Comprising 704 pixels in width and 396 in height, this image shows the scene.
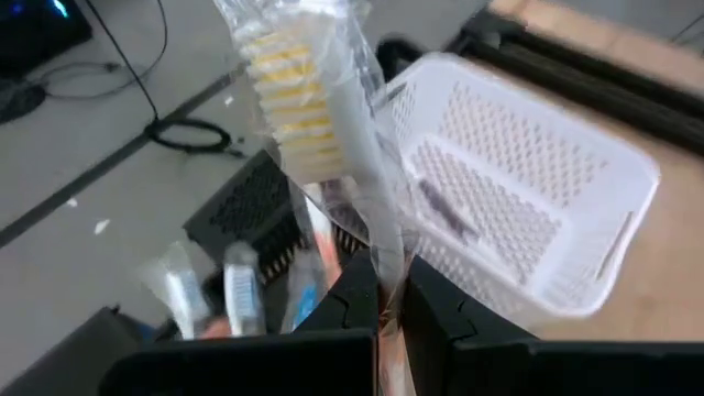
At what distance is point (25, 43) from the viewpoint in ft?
5.443

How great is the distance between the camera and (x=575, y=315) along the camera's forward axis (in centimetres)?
18.5

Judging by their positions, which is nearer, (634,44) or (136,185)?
(634,44)

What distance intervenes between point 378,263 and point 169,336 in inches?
8.02

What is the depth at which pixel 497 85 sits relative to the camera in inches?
11.32

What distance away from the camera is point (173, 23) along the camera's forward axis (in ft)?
6.200

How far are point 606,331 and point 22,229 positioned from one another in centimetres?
167.8

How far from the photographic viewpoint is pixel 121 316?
62.9 centimetres

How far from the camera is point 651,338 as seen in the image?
262 millimetres

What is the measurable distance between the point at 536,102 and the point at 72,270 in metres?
1.427

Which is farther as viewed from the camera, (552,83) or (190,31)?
(190,31)

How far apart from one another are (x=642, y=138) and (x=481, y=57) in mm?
190

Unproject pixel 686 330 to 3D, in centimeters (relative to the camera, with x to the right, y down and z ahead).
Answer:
(24.9, 9.7, 26.5)

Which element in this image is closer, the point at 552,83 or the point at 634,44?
the point at 552,83

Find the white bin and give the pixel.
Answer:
(528, 198)

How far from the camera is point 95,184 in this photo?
134.4cm

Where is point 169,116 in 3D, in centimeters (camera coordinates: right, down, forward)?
(-80.1, -37.1, 153.4)

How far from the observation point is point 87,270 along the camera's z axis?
3.818 ft
